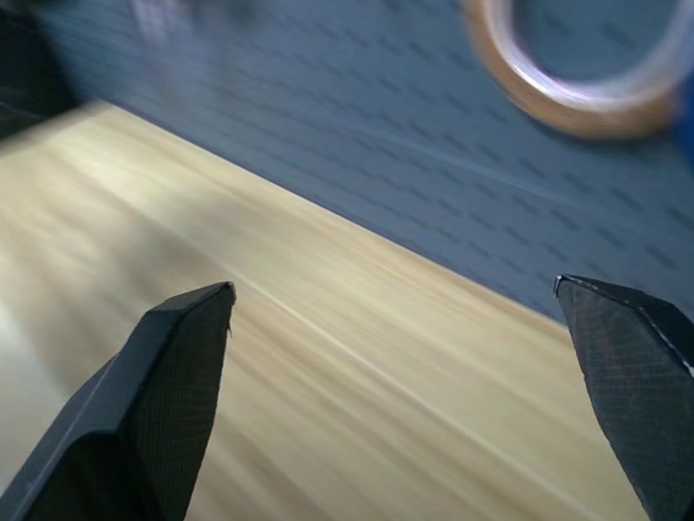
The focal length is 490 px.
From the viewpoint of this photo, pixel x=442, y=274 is 35.7 cm away.
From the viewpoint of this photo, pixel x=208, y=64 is 43.6 cm away.
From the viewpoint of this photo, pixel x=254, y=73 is 39.3 cm away.
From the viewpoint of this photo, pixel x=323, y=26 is 31.2 cm away.
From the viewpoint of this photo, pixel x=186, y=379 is 7.9 cm away.
